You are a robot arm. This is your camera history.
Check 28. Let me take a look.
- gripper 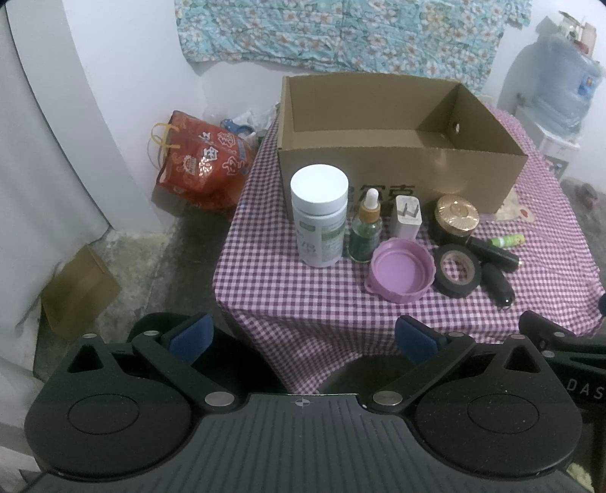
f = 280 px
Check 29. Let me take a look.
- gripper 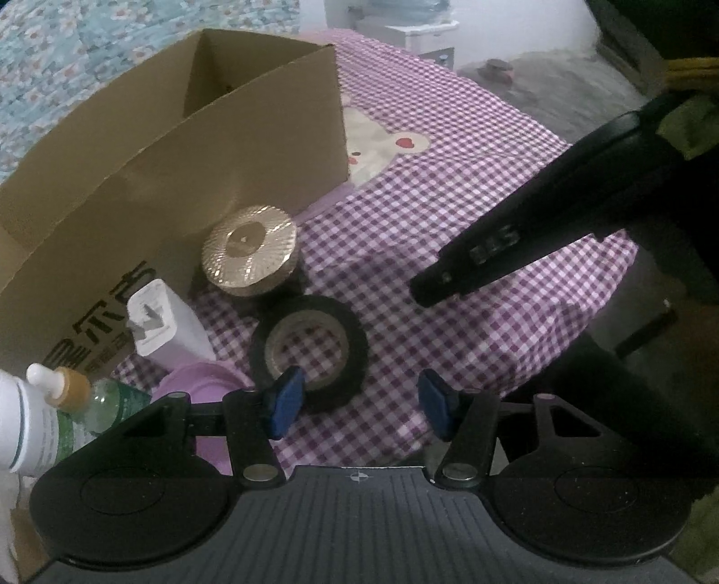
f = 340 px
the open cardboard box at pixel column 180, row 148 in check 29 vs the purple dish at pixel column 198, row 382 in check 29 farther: the purple dish
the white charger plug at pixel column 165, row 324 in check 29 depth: 14.2 centimeters
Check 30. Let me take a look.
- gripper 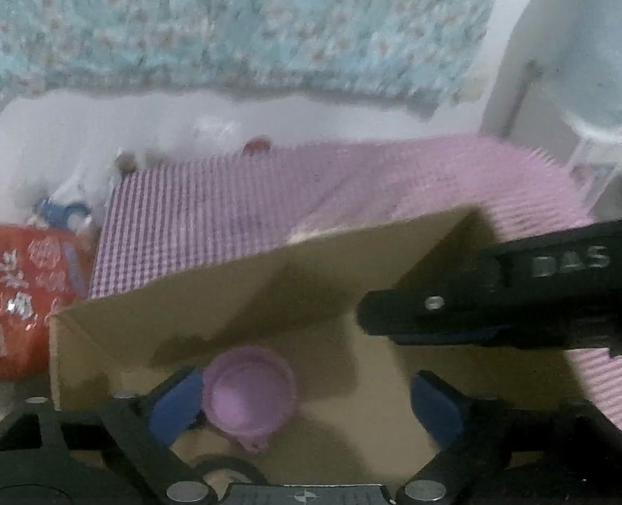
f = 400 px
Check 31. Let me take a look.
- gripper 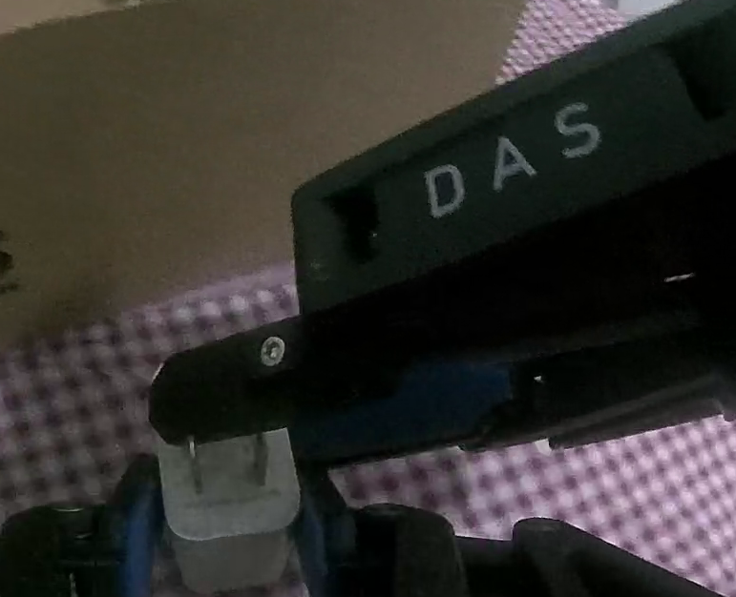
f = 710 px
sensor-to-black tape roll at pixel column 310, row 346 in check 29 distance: 17.2 centimeters
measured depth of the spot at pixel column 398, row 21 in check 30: 71.5 centimeters
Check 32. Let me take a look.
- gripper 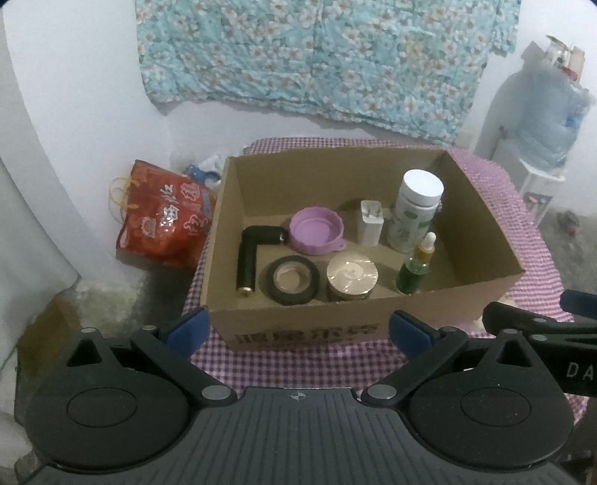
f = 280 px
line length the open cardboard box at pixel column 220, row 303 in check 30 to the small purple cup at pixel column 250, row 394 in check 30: 7.2 centimeters
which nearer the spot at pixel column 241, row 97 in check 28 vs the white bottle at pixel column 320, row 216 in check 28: the white bottle at pixel column 320, row 216 in check 28
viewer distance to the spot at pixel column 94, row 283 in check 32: 82.5 centimeters
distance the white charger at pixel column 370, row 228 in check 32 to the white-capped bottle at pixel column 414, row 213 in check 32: 6.1 centimeters
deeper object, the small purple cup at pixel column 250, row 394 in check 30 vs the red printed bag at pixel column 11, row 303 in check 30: the red printed bag
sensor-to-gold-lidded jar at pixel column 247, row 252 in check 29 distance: 16.2 centimeters
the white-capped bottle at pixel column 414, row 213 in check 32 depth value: 29.9 centimeters
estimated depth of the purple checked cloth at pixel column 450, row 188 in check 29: 22.1 centimeters
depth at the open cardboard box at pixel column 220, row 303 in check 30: 26.1 centimeters
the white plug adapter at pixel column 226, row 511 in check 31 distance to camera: 11.9 centimeters
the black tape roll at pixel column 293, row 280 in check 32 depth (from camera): 33.5 centimeters
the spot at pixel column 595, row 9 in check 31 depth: 39.3 centimeters
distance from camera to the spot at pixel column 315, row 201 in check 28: 22.0 centimeters
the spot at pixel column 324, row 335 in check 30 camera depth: 32.0 centimeters
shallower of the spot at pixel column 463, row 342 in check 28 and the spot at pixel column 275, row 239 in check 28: the spot at pixel column 463, row 342 in check 28
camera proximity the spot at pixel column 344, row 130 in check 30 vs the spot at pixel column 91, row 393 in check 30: the spot at pixel column 91, row 393 in check 30
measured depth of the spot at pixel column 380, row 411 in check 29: 15.5 centimeters
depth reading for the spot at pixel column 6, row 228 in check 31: 15.1 centimeters
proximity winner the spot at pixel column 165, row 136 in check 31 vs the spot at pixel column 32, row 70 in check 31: the spot at pixel column 32, row 70 in check 31
